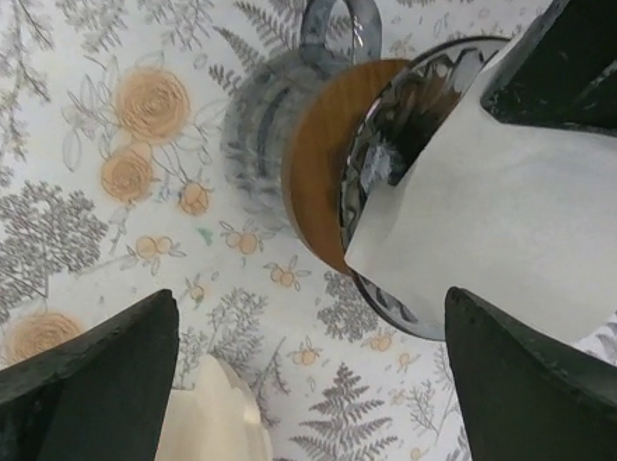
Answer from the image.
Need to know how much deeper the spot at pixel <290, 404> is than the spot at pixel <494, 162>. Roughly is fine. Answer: It's 0.19 m deeper.
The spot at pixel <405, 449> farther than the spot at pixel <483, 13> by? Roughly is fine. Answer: 0.06 m more distance.
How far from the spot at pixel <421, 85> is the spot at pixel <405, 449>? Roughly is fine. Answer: That's roughly 0.33 m.
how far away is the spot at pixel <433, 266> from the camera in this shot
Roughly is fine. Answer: I'd say 0.19 m.
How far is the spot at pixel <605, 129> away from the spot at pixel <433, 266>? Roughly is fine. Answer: Roughly 0.07 m.
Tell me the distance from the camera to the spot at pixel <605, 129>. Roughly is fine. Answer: The camera is 0.17 m from the spot at pixel <605, 129>.
